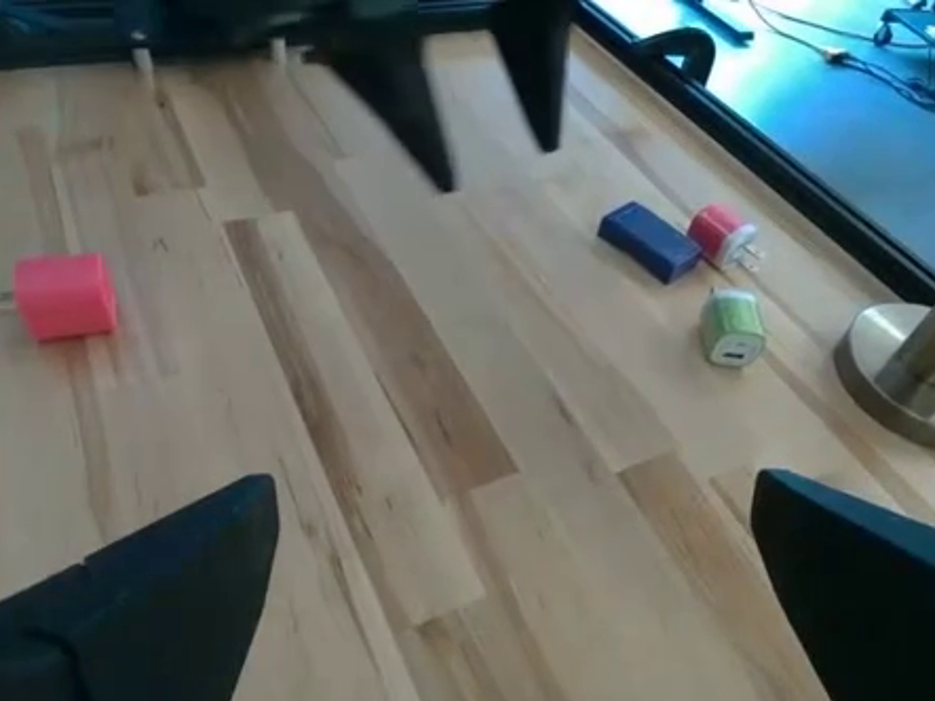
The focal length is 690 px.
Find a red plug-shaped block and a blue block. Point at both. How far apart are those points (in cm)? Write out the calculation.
Red plug-shaped block: at (64, 292), depth ≈ 33.2 cm
Blue block: at (665, 252), depth ≈ 44.0 cm
Gap across the image ≈ 32.7 cm
Depth gap = 44.0 - 33.2 = 10.8 cm
Distance = √(gap across the image² + depth gap²) = √(32.7² + 10.8²) = 34.4 cm
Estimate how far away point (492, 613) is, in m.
0.29
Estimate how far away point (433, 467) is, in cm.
33.2
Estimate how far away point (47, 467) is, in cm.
30.4
